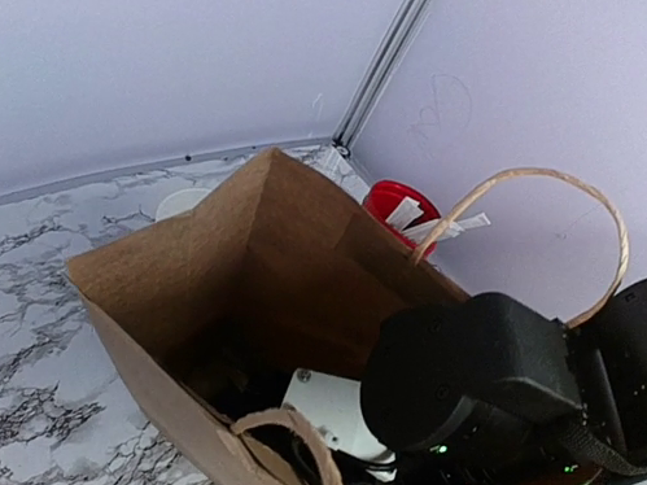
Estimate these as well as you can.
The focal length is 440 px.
Input: What's the z-distance of the spot at column 457, row 7 from the camera?
Output: around 25.8 in
Input: How far away from the viewer does the spot at column 450, row 448 sit?
Output: around 5.5 in
Input: How far back from the lens is the spot at column 479, row 21?
Output: around 24.9 in
Input: Work out how far the spot at column 641, row 46 is from the camera's viewpoint.
Output: around 17.8 in
Input: How much more distant than the spot at column 410, row 330 is the spot at column 174, row 106?
Output: around 17.9 in
Input: Tell me the distance between the spot at column 457, row 7 and the spot at column 641, row 46.
Output: around 12.5 in
Input: Taking depth into account, what's the distance between the spot at column 479, row 21 and the spot at column 608, row 258?
Output: around 17.0 in
